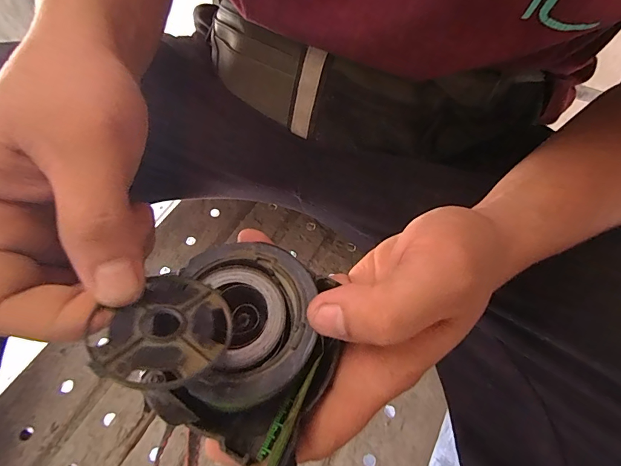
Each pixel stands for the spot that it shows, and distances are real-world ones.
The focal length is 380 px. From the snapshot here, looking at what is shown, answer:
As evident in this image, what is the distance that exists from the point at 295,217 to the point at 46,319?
39.8 centimetres

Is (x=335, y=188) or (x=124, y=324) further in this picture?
(x=335, y=188)

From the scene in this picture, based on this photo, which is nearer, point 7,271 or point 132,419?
point 7,271

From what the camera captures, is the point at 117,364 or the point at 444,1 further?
the point at 444,1

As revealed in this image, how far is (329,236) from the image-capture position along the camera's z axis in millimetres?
513

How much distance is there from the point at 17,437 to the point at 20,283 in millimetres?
358

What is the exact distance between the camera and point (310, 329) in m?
0.154

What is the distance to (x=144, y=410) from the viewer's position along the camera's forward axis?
15.49 inches

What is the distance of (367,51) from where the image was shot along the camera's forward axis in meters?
0.240

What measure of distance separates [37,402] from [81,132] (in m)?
0.391

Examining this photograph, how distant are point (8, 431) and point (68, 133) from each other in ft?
1.320

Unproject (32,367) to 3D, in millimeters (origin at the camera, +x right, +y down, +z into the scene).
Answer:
(-294, 141, 404)

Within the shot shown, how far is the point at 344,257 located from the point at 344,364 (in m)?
0.328

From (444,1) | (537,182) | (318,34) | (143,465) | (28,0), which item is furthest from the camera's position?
(28,0)

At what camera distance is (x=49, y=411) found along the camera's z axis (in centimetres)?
39.0

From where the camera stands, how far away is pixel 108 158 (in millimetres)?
131

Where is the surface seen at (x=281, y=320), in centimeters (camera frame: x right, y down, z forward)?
(-1.2, 3.6, 15.9)

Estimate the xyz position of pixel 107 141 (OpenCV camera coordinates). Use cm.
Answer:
(-7.1, -3.2, 13.2)

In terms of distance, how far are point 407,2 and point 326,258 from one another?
1.059ft

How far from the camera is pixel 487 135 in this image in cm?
35.1

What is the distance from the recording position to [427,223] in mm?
158

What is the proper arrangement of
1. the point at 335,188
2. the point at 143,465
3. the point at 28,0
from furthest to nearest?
1. the point at 28,0
2. the point at 143,465
3. the point at 335,188

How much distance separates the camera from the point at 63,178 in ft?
0.406
